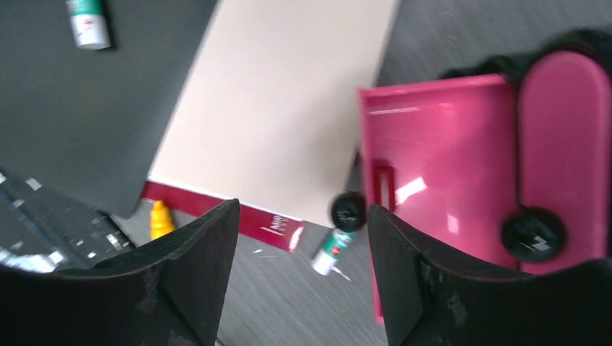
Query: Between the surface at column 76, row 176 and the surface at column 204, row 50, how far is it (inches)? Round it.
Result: 7 in
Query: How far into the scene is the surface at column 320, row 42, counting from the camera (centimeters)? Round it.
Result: 27 cm
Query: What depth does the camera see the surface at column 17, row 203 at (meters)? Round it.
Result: 0.31 m
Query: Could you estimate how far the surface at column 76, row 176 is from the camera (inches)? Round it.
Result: 12 in
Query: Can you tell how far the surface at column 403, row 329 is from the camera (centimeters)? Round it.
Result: 9 cm
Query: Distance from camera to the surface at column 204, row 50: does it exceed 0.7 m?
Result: No
